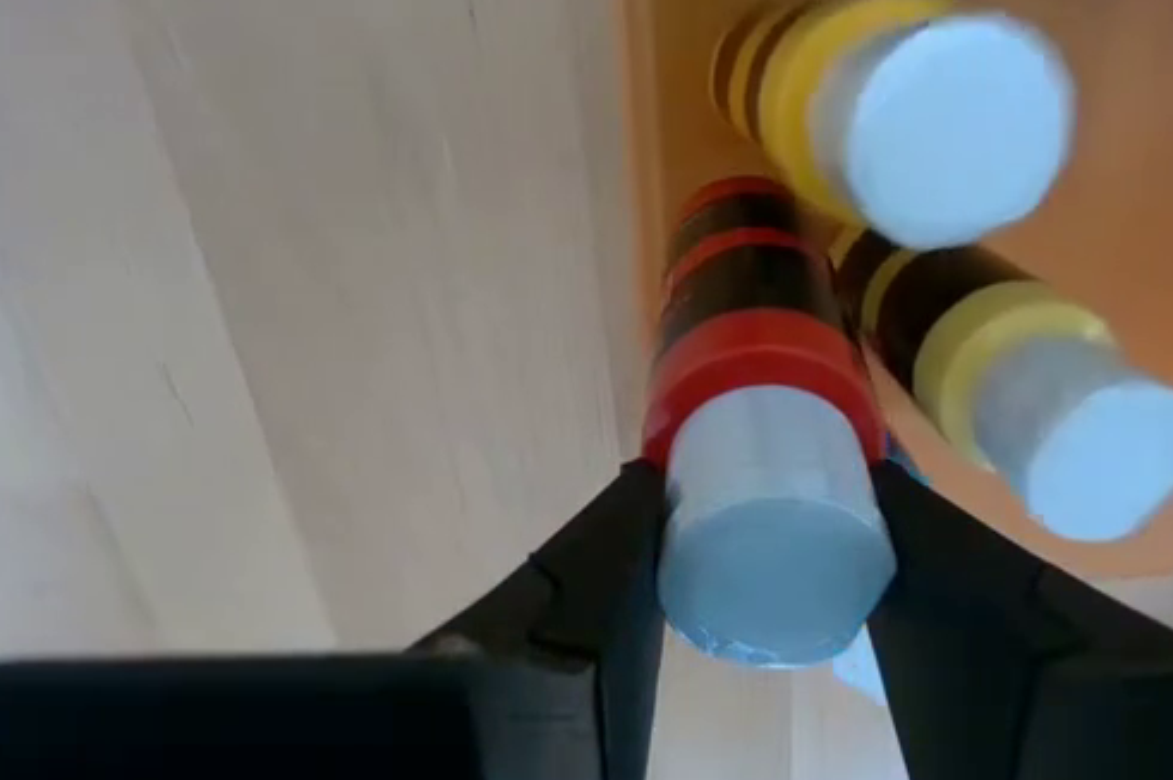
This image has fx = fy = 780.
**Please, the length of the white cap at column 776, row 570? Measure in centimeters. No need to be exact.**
About 3 cm.

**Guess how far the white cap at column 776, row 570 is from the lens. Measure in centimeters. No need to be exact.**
About 9 cm.

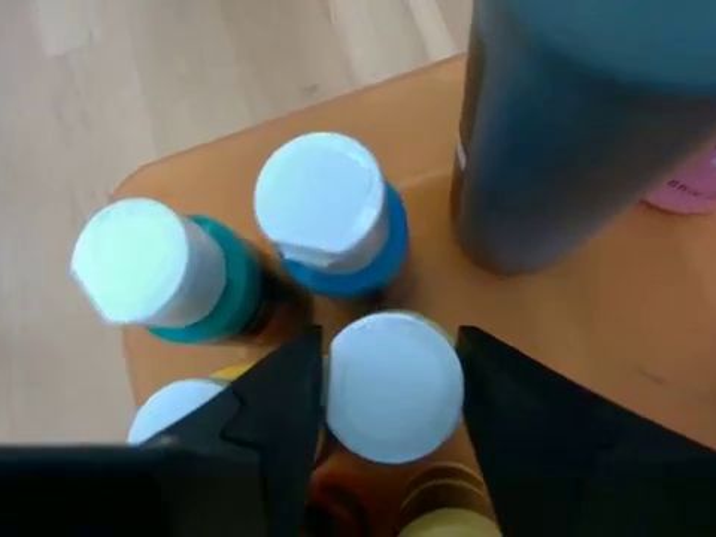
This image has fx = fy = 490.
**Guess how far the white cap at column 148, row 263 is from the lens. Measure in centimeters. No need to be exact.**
About 10 cm.

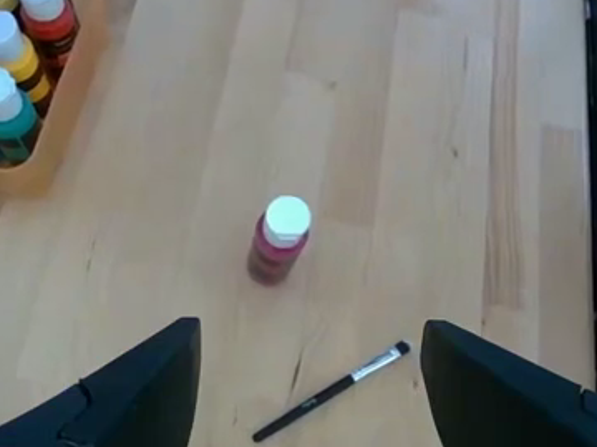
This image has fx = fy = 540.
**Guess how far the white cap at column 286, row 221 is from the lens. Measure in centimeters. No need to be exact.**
About 32 cm.

